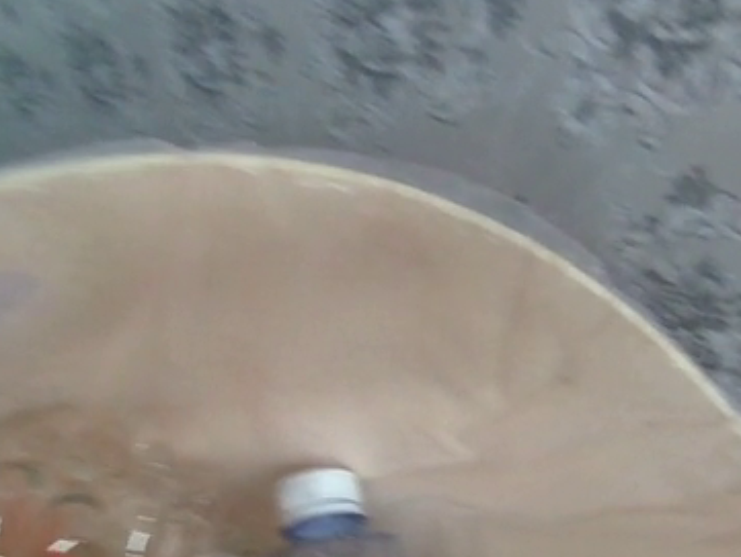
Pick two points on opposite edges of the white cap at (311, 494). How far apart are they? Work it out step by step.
Actual size ≈ 3.2 cm
Edge pixels: (277, 501), (360, 486)
Apparent size = √((360 − 277)² + (501 − 486)²) = 84 px
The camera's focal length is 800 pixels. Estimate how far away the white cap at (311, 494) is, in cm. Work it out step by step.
Depth = focal length × actual size ÷ apparent size = 800 × 3.2 ÷ 84 = 30.5 cm
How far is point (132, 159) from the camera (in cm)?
16.2
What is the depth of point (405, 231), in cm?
18.9
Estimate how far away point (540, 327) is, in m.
0.200
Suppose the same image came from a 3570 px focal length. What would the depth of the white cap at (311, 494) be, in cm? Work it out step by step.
Depth = focal length × actual size ÷ apparent size = 3570 × 3.2 ÷ 84 = 136.0 cm
